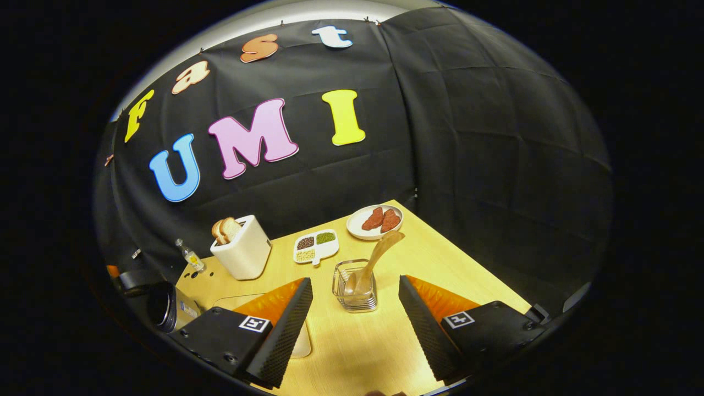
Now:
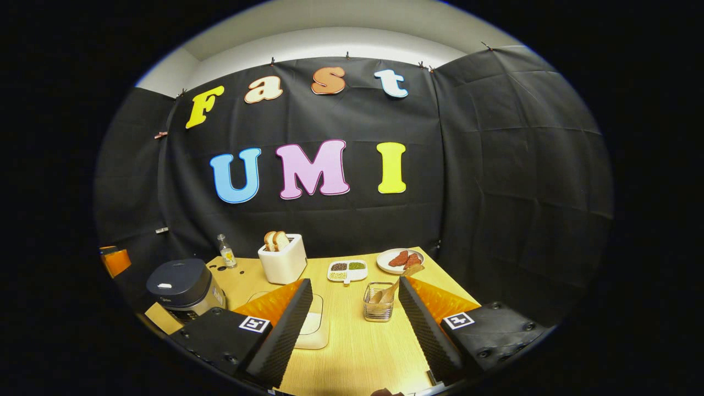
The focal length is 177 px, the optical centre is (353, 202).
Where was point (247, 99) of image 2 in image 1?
[174, 90]
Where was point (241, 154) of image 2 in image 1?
[174, 146]
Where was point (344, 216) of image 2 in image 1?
[299, 182]
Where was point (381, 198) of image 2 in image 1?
[339, 151]
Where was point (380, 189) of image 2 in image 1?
[335, 141]
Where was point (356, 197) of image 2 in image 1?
[308, 155]
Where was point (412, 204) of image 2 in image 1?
[376, 152]
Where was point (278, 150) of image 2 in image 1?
[210, 129]
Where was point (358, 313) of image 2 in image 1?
[337, 304]
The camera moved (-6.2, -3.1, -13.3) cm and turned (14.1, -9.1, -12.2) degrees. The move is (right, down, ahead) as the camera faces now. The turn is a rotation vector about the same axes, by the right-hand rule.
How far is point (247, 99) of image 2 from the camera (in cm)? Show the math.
Same point in image 1: (174, 90)
Lens distortion: too large to triangulate
Depth by eye ≈ 71.0 cm
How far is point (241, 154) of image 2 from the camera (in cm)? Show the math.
Same point in image 1: (174, 146)
Lens distortion: too large to triangulate
Depth by eye ≈ 75.1 cm
